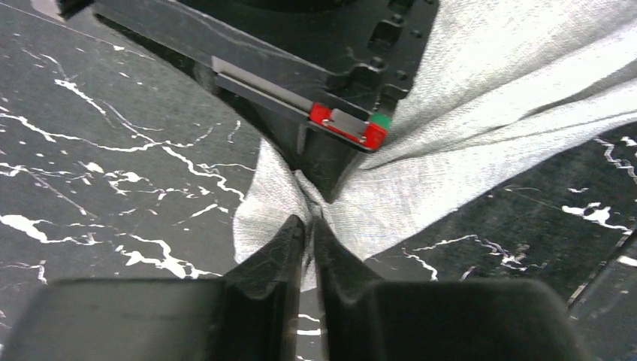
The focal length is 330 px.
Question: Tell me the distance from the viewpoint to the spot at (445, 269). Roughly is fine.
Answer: 0.20 metres.

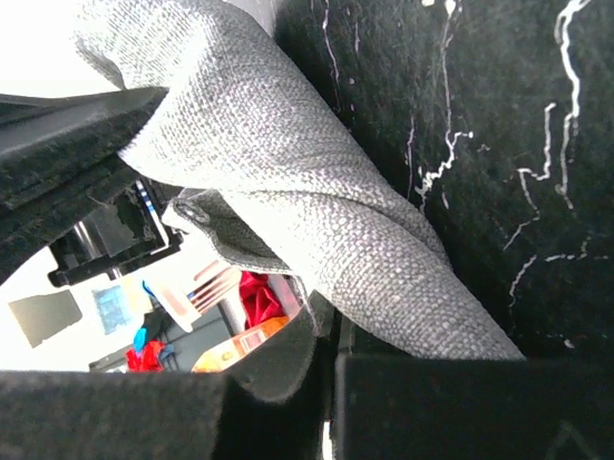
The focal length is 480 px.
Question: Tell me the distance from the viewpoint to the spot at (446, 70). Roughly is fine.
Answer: 0.07 metres.

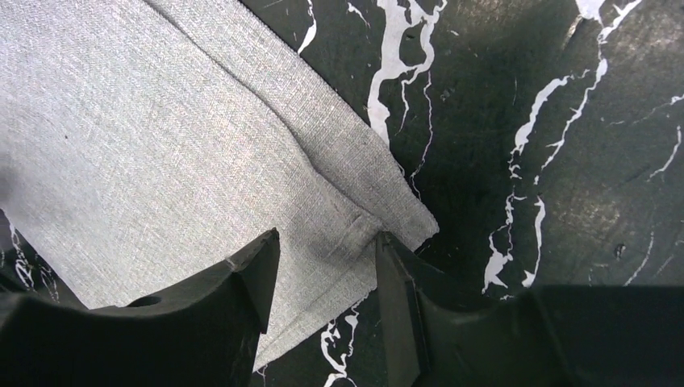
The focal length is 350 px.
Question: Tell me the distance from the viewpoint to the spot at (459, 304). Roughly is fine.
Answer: 0.07 metres.

